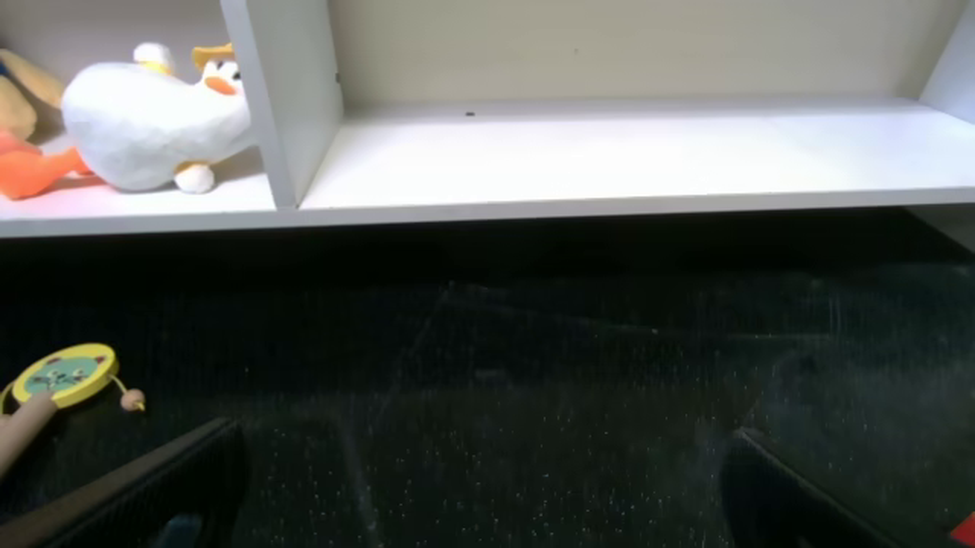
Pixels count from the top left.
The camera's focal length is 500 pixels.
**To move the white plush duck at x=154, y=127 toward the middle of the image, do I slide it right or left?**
right

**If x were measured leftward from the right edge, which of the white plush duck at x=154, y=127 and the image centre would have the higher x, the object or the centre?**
the object

